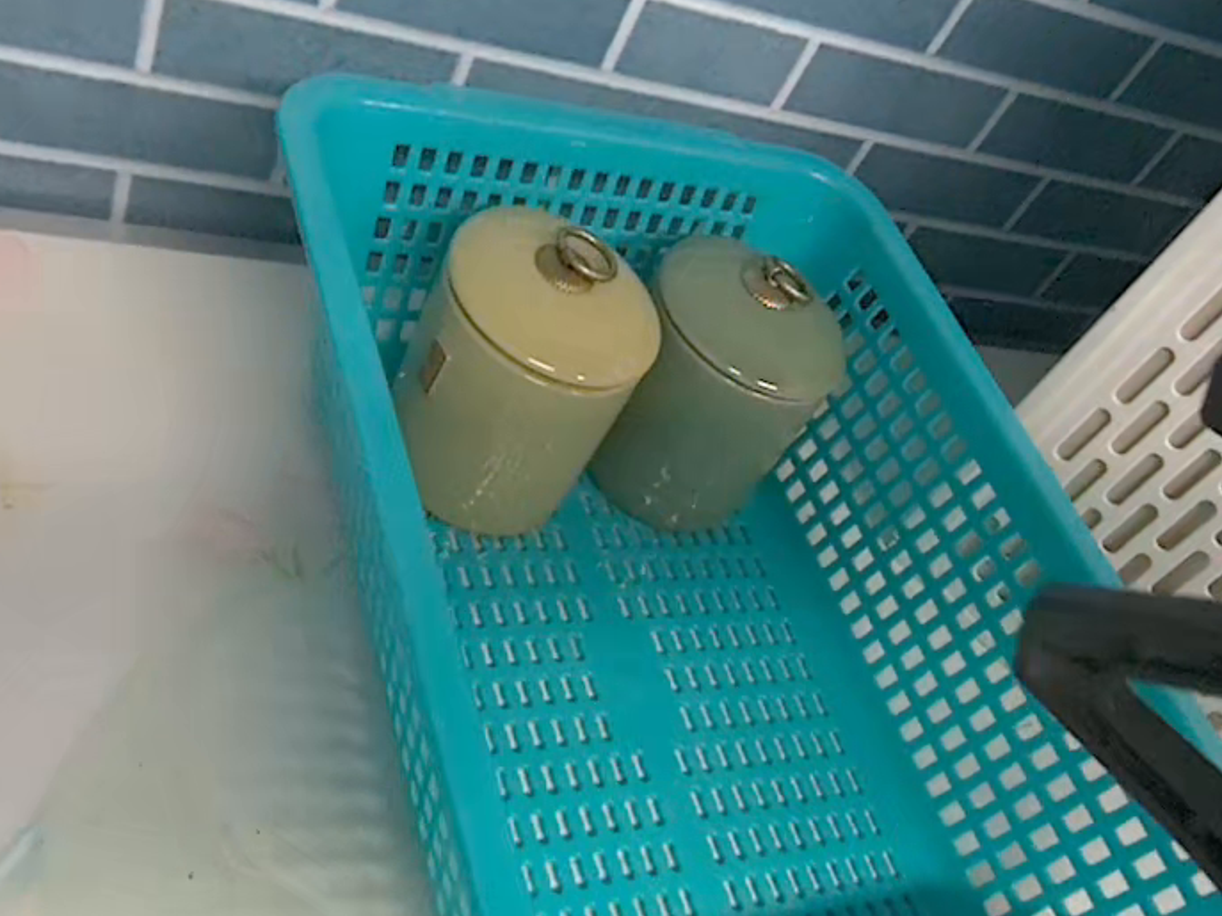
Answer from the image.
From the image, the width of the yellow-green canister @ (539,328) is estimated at 74 millimetres.
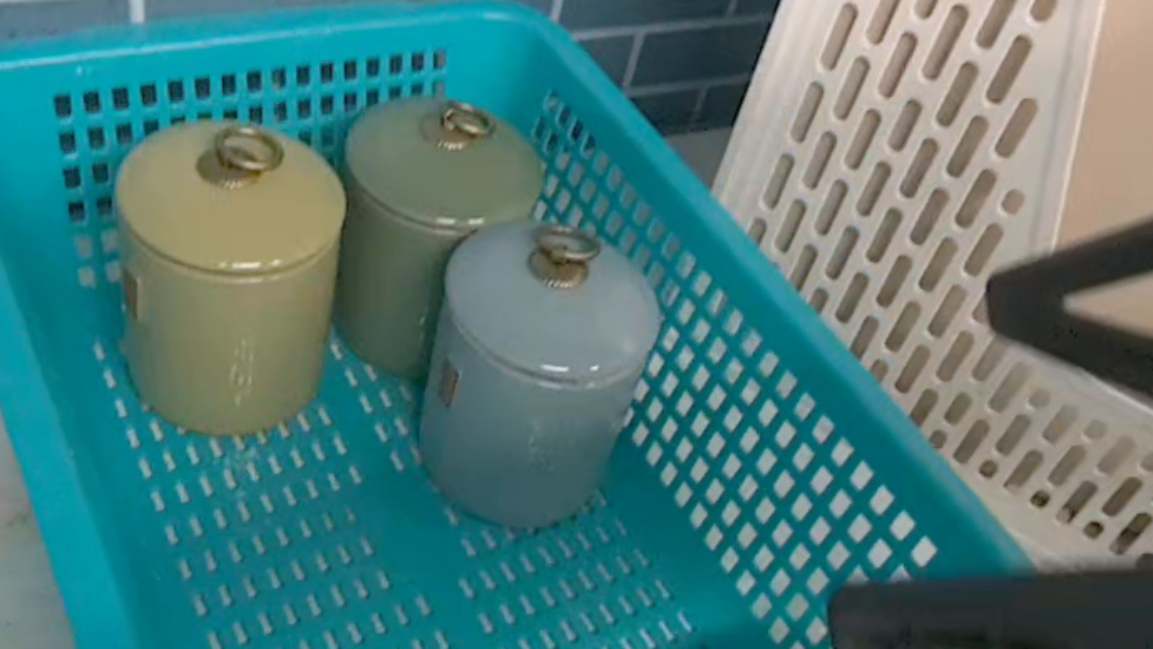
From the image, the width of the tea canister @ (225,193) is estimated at 73 millimetres.
